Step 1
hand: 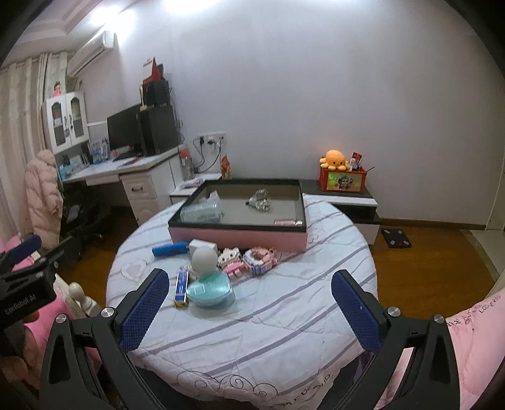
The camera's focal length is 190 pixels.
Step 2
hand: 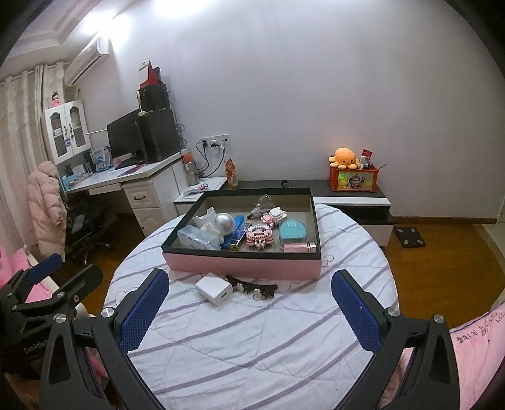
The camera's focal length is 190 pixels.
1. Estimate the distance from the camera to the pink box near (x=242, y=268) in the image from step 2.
12.2 inches, roughly.
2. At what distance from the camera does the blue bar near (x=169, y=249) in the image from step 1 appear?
It's about 14.5 inches away.
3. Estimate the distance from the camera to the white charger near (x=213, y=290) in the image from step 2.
Around 11.1 inches.
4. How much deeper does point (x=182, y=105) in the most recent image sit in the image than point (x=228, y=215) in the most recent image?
Roughly 35.9 inches farther from the camera.
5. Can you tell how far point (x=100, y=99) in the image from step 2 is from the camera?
Looks like 54.1 inches.
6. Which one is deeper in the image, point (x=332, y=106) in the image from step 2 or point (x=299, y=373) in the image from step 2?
Point (x=332, y=106) in the image from step 2 is further away.
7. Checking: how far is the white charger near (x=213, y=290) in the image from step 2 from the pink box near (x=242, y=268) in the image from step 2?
Straight line: 2.3 inches.
